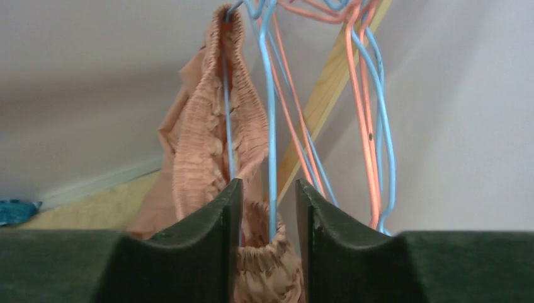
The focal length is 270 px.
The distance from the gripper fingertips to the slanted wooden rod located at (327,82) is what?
14.9 centimeters.

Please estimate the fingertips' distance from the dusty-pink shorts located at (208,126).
7.6 centimeters.

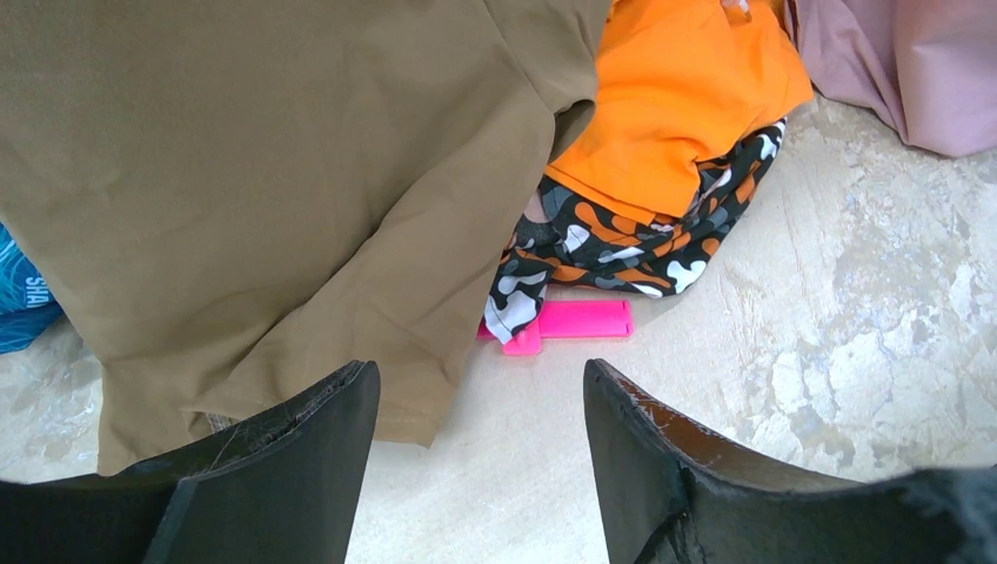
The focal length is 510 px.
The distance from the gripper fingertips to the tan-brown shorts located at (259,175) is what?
12.5 centimeters.

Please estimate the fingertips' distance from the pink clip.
20.1 centimeters.

